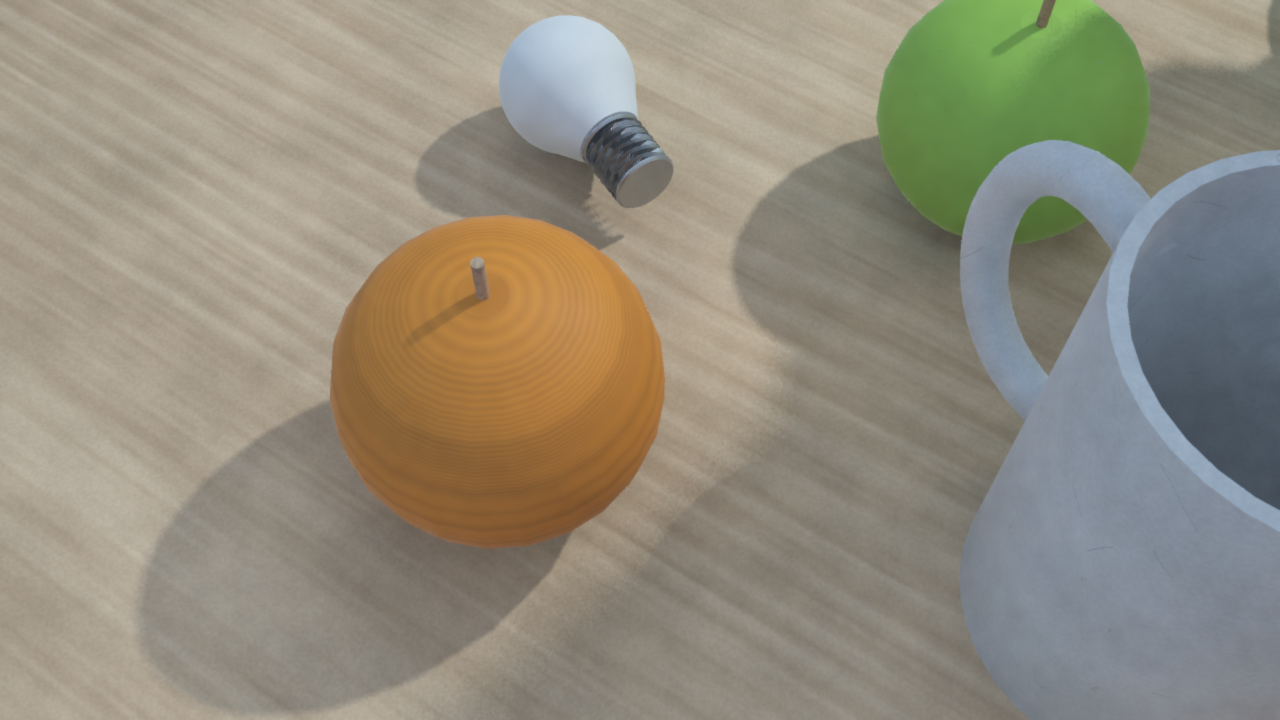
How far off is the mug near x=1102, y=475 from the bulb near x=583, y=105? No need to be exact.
6 inches
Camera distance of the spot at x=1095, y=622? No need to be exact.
9 inches
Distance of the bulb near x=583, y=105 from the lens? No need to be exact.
12 inches
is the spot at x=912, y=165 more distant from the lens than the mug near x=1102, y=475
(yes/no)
yes
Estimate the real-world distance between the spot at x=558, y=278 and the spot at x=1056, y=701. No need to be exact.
5 inches
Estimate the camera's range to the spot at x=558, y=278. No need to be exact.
10 inches
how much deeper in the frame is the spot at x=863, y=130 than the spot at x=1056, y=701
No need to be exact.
4 inches
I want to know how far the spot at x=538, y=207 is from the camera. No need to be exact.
13 inches
